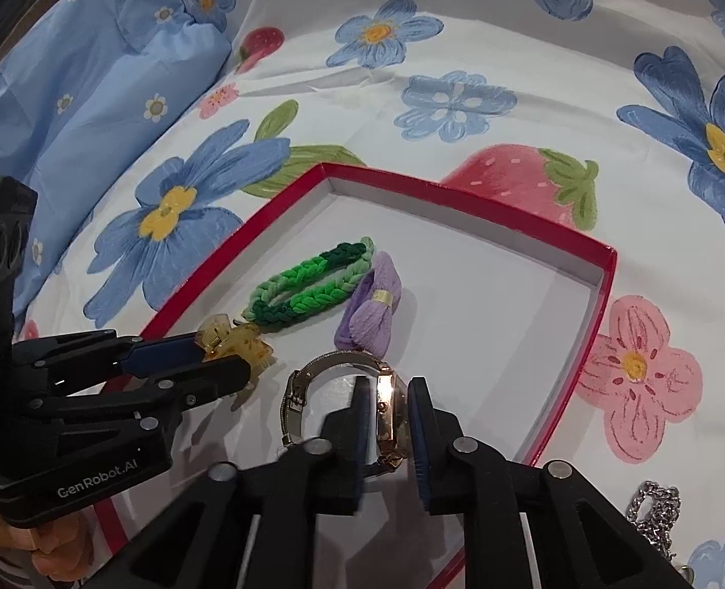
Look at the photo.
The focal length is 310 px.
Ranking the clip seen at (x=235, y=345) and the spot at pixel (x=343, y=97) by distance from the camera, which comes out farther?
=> The spot at pixel (x=343, y=97).
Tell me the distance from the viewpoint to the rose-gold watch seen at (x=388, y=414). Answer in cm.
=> 11 cm.
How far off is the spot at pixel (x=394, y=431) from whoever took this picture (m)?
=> 0.11 m.
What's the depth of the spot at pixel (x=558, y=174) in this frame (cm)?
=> 17 cm.
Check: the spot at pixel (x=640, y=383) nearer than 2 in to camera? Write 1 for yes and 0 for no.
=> 0
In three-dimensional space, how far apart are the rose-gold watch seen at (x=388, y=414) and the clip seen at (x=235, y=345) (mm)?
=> 89 mm.
